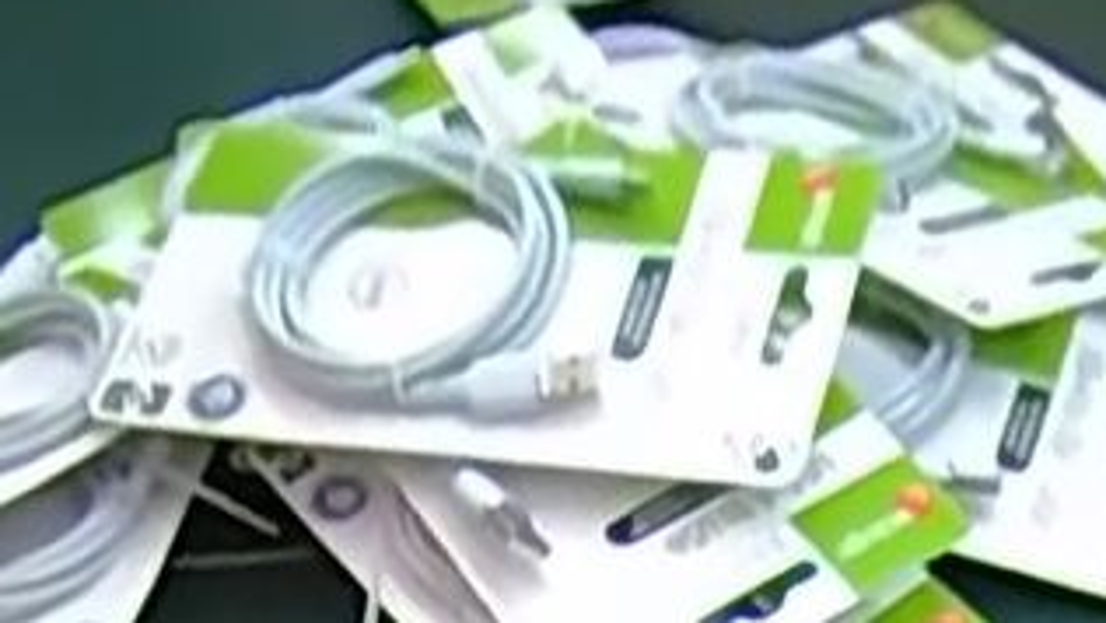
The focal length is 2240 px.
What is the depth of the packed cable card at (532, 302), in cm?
54.4
